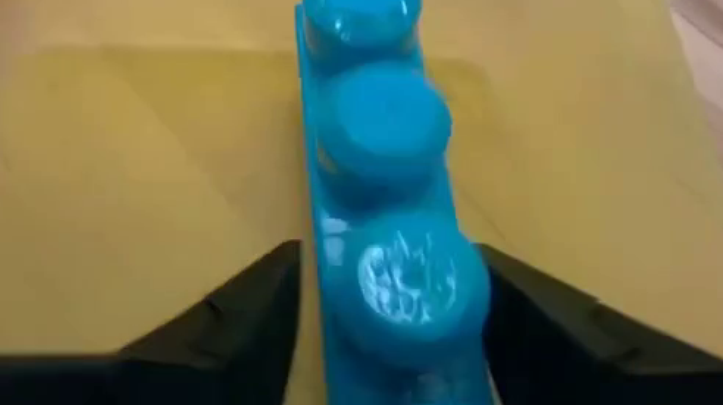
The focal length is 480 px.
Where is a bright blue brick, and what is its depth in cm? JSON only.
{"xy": [376, 178], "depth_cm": 8.5}
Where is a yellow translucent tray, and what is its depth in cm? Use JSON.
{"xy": [91, 165], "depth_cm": 14.9}
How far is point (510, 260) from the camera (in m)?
0.095
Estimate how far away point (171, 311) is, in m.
0.134
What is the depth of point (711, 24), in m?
0.186
